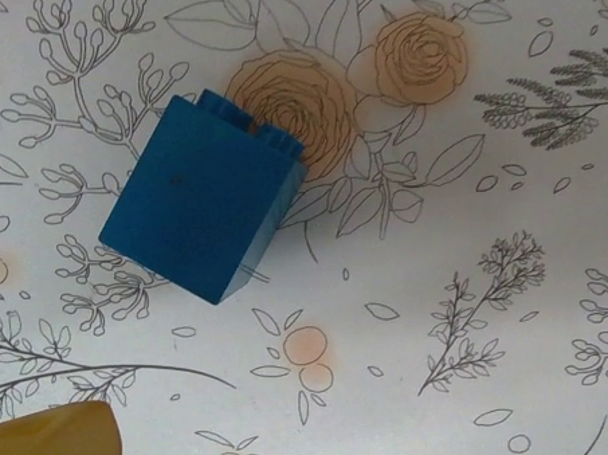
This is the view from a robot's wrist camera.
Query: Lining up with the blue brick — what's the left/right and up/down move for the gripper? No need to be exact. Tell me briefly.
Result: 4 cm left and 3 cm up.
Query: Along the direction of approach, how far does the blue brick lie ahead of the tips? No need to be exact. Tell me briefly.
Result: Around 4 cm to go.
